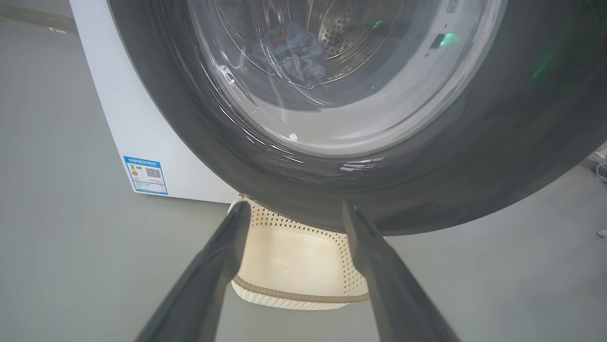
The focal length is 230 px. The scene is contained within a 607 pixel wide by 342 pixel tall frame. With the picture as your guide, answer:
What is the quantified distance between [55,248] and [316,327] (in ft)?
1.624

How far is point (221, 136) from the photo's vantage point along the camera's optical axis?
1.160 feet

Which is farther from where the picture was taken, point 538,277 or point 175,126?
point 538,277

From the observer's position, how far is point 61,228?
1.349ft

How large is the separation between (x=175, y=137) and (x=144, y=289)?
0.887ft

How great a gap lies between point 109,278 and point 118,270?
17 mm

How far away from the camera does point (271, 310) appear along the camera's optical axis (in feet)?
1.366

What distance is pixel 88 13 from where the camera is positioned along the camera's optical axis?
0.258 metres

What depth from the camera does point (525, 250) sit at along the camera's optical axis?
70.0cm

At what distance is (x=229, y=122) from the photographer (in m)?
0.344

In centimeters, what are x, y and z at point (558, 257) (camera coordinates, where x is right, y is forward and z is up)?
(82.7, 69.9, -29.8)

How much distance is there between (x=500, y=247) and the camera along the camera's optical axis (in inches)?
26.64

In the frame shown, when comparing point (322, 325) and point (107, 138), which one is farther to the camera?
point (107, 138)

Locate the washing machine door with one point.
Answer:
(474, 166)

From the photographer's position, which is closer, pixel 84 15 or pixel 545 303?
pixel 84 15

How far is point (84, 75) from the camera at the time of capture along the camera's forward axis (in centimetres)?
68.3

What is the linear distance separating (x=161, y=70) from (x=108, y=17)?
0.083 meters

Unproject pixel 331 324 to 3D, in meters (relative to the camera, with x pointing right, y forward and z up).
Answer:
(0.052, 0.423, -0.295)
